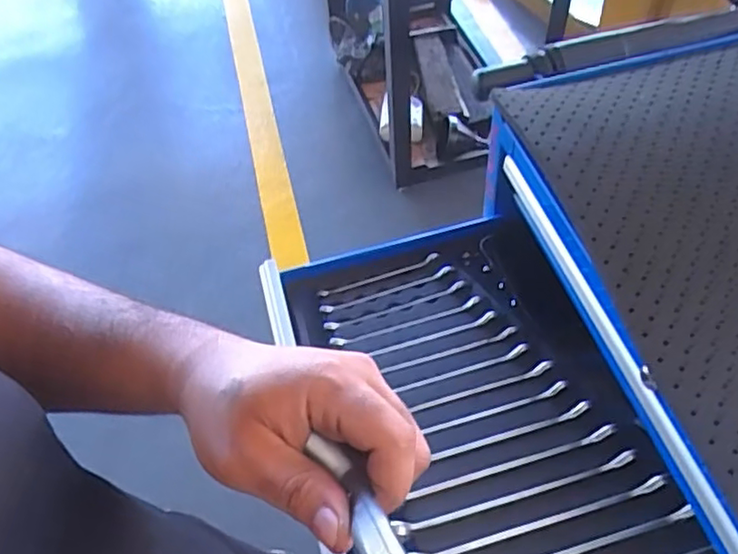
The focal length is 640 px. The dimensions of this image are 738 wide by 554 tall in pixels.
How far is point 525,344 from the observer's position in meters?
0.674

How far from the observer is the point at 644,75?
28.06 inches

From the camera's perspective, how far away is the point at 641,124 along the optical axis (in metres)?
0.626

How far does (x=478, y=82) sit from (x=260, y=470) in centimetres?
60.8

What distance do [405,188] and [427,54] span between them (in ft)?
2.014

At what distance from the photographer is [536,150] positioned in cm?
60.6

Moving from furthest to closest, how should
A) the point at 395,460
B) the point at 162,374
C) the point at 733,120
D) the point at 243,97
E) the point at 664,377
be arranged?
the point at 243,97, the point at 733,120, the point at 664,377, the point at 162,374, the point at 395,460

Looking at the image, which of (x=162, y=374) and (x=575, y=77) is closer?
(x=162, y=374)

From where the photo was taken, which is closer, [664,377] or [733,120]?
[664,377]

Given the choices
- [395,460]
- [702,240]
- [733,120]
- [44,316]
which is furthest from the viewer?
[733,120]

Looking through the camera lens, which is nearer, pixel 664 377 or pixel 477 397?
pixel 664 377

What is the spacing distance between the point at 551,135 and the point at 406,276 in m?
0.232

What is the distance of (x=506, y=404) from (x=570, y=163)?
0.247 m

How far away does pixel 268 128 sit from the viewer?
7.582 feet

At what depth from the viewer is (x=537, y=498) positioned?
594 mm

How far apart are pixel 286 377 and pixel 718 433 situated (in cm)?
34.3

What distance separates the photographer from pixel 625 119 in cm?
63.1

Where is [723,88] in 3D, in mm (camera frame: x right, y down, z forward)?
(386, -205, 684)

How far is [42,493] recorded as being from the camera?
27.0 cm

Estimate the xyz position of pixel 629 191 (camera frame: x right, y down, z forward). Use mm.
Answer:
(233, -77, 565)

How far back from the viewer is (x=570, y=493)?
0.592 meters

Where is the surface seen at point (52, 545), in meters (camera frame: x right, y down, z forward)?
(-0.131, 0.111, 0.266)

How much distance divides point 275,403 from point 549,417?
1.405ft
